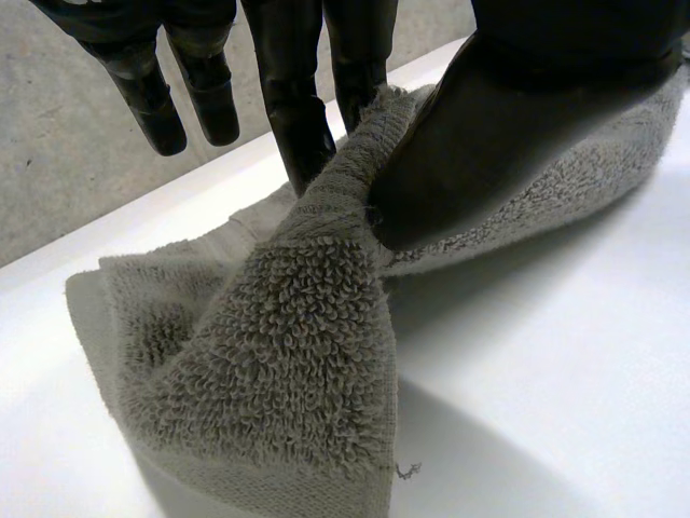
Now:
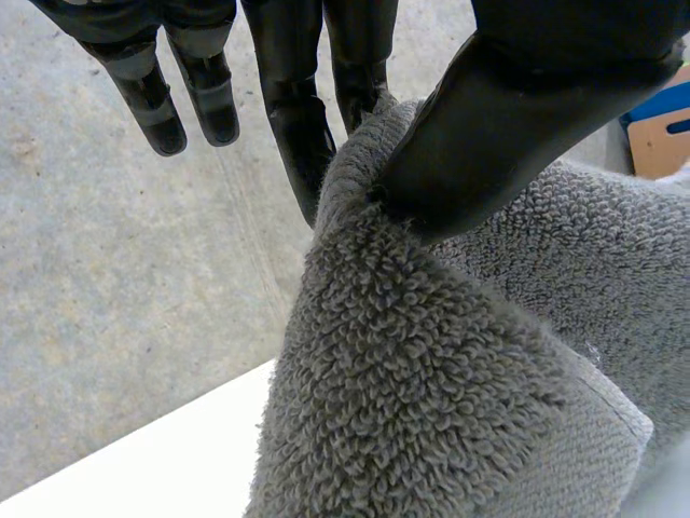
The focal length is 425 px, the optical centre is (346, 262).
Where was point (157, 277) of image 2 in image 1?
[18, 72]
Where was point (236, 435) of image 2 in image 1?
[142, 239]
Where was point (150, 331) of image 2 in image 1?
[25, 140]
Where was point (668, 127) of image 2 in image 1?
out of view
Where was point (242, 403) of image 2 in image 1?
[148, 213]
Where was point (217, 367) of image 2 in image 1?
[119, 183]
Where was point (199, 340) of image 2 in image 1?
[92, 152]
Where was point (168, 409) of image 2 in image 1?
[69, 228]
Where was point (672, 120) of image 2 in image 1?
out of view
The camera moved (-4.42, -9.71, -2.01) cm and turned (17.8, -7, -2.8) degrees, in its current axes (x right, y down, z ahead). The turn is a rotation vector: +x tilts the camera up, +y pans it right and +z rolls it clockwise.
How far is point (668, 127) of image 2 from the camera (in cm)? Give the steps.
Match in image 1: out of view, so can't triangulate
Estimated depth ~ 115.3 cm
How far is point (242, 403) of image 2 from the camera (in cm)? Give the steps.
Match in image 1: (148, 213)
Lens distortion: small
With the camera's turn undone = (148, 213) rotated by (-17.8, 7, 2.8) degrees = (206, 337)
Shift in y = 337 - 403 = -66 px
Pixels from centre = 337 - 262 = 75 px
Depth = (focal length * move down - pixels from centre * move ahead) / shift = (425 * (-9.71) - 75 * (-2.01)) / (-66) = (-4126.75 - (-150.75)) / (-66) = -3976 / (-66) = 60.2 cm
